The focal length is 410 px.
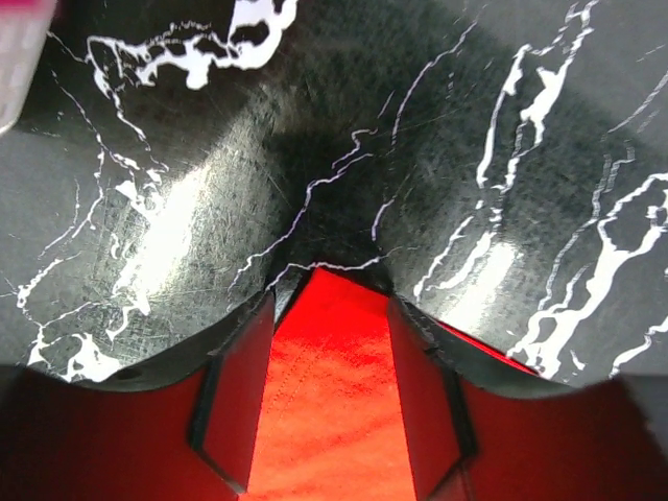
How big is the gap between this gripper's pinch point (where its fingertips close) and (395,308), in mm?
24

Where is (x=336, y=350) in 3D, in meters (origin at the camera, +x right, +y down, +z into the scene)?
(0.000, 0.038, 0.163)

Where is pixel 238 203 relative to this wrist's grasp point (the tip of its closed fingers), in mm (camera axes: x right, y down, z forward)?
(-31, -37, -11)

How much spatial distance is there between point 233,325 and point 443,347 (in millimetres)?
55

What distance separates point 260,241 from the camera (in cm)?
14.4

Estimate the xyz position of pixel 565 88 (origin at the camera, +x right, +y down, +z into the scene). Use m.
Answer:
(0.073, -0.053, 0.129)

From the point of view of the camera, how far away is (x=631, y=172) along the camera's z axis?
14.0cm

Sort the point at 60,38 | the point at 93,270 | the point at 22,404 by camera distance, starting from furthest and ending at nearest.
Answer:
the point at 93,270 → the point at 60,38 → the point at 22,404

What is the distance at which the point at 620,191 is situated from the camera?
14.2cm

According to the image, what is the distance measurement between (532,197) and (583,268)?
0.038 m

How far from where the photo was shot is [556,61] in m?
0.125

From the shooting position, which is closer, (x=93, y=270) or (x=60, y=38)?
(x=60, y=38)

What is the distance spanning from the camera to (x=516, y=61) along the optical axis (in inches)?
4.92

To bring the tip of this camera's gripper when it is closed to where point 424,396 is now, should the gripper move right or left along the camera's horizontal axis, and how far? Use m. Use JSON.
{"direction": "right", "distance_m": 0.023}

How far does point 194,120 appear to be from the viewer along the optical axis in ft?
0.419

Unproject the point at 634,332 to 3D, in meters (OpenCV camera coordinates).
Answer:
(0.123, 0.032, 0.166)

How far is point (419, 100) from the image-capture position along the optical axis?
0.421ft

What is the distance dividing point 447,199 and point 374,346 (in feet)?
0.210

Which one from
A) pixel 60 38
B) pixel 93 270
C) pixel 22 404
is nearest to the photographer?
pixel 22 404

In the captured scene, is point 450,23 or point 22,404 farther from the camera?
point 450,23

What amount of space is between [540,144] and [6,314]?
0.661 feet

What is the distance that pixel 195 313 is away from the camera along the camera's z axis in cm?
15.4

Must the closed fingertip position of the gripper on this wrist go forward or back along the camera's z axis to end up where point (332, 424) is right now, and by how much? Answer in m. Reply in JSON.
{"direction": "forward", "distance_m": 0.028}

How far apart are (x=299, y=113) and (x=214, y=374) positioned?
85 millimetres

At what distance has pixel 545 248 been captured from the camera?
0.491 feet

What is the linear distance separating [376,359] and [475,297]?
0.152 feet
